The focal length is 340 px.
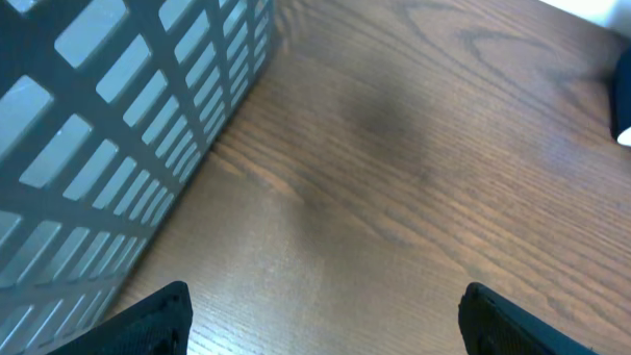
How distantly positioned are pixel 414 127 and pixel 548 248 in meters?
0.17

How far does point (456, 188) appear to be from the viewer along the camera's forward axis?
0.33 m

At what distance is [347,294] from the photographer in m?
0.29

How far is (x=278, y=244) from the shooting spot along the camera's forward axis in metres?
0.29

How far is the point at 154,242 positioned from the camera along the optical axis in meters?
0.29

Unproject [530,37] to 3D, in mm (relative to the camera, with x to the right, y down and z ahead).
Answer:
(253, -164, 390)

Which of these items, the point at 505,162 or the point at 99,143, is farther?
the point at 505,162

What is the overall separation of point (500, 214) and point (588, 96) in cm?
19.0

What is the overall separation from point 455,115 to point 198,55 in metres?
0.27

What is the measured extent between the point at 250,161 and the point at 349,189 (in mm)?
95

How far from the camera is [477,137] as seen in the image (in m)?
0.34

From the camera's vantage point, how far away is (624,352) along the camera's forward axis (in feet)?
0.97

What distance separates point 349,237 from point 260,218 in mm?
81

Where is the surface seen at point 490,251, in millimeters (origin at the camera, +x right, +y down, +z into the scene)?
(165, 69, 311)

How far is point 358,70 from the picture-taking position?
35.4 cm

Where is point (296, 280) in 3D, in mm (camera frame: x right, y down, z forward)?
(-16, 88, 288)

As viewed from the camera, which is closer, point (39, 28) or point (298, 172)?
point (39, 28)

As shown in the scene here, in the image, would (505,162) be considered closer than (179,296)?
No

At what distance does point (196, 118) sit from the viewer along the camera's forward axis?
0.21m

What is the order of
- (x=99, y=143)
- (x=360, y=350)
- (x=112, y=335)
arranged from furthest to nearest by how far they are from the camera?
(x=360, y=350) → (x=99, y=143) → (x=112, y=335)

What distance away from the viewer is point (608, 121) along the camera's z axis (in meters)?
0.37

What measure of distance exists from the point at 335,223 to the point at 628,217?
0.996 feet

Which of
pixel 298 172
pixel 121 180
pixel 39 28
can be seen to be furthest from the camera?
pixel 298 172
